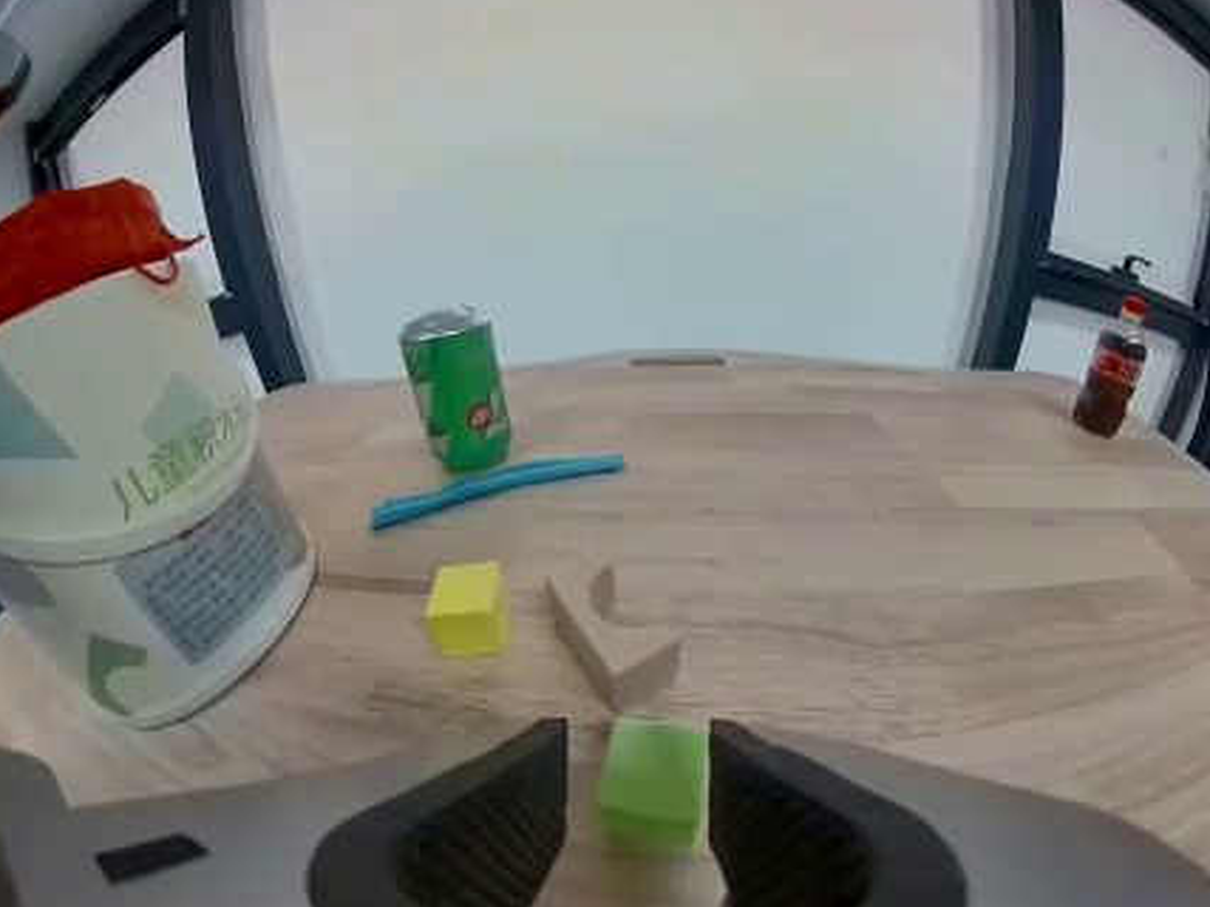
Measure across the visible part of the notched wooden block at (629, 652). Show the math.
True span: about 5.4 cm
Endpoints: (586, 580), (655, 694)
Span in pixels = sqrt((655 - 586)^2 + (694 - 580)^2) = 133 px
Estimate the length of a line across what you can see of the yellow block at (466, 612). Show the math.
True span: about 3.9 cm
Endpoints: (463, 564), (470, 652)
Span in pixels = sqrt((470 - 463)^2 + (652 - 564)^2) = 88 px
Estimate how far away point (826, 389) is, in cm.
42.7
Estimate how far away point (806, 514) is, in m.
0.26
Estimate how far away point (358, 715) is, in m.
0.16
